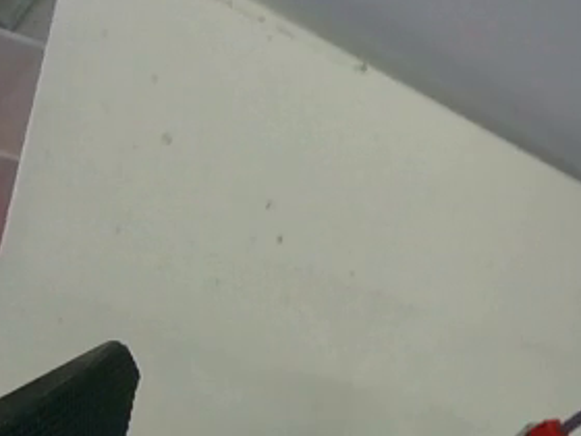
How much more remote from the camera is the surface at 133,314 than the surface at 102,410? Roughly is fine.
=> approx. 37 centimeters
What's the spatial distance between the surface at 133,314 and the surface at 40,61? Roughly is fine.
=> approx. 17 centimeters
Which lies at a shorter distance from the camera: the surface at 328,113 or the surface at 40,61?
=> the surface at 40,61
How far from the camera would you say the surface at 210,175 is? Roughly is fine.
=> approx. 59 centimeters
